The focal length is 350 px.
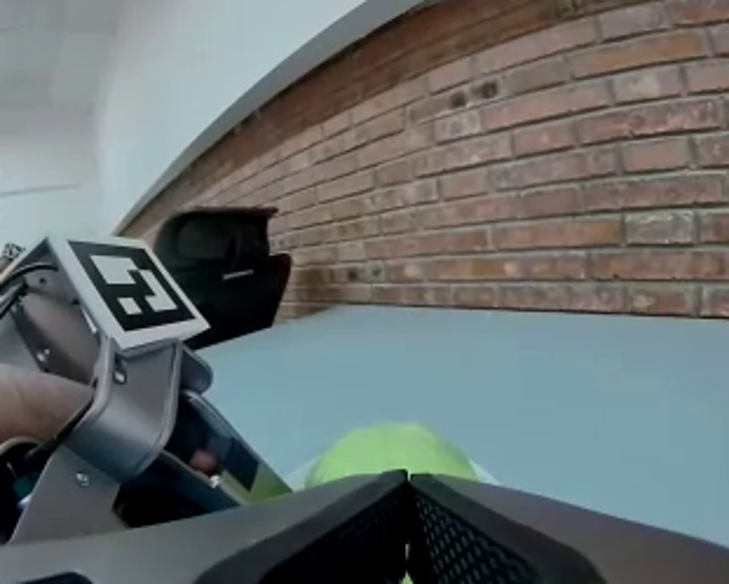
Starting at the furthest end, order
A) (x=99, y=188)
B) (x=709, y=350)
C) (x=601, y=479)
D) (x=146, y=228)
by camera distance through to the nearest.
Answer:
(x=99, y=188)
(x=146, y=228)
(x=709, y=350)
(x=601, y=479)

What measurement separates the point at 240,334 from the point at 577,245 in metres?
0.856

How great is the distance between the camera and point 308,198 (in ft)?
3.420

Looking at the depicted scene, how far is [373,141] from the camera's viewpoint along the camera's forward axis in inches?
32.23

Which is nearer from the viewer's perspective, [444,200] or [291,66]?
[444,200]

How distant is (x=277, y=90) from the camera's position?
3.182 feet

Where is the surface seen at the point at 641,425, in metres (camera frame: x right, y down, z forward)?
(0.229, 0.113, 0.232)

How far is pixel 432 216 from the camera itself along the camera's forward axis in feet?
2.431

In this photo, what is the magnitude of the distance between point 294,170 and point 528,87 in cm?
73.8

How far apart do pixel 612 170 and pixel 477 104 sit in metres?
0.287

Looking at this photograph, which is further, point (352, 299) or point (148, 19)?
point (148, 19)

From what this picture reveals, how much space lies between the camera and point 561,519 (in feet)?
0.225

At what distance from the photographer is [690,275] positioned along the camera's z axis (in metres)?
0.407

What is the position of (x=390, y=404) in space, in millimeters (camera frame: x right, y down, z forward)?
(27, 123, 373)

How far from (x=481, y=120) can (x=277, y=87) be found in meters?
0.647

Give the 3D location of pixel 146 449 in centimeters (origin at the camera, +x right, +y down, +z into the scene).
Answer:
(-7.4, 5.1, 10.4)

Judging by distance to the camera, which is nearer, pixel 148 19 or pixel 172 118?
pixel 172 118

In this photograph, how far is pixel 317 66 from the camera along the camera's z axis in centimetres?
86.8

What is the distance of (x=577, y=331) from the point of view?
0.472 meters

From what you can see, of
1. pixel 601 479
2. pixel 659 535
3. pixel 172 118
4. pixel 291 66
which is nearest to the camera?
pixel 659 535

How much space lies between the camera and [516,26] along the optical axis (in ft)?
1.706

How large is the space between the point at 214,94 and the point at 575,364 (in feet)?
4.298

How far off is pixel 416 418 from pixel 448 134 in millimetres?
575
